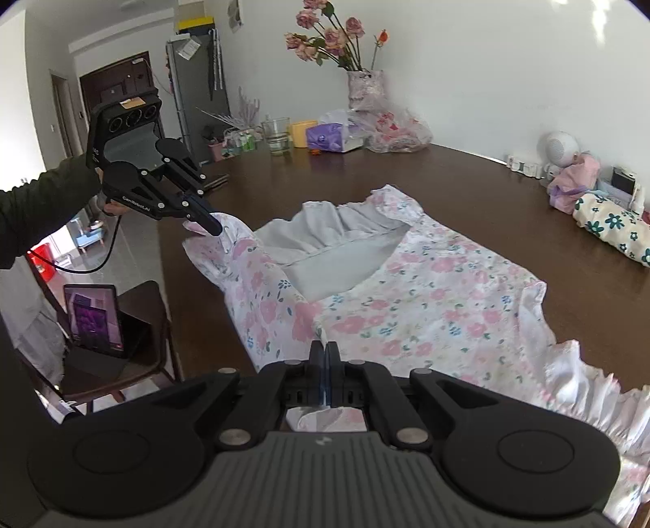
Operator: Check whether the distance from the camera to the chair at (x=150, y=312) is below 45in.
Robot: yes
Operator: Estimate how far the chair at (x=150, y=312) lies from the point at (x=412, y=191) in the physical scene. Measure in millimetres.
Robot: 758mm
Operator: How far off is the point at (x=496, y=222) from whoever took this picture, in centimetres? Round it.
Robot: 40cm
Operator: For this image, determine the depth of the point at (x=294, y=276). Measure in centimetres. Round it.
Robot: 33cm
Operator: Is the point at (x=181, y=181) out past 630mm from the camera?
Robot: no
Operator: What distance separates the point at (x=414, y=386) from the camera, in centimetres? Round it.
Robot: 8cm
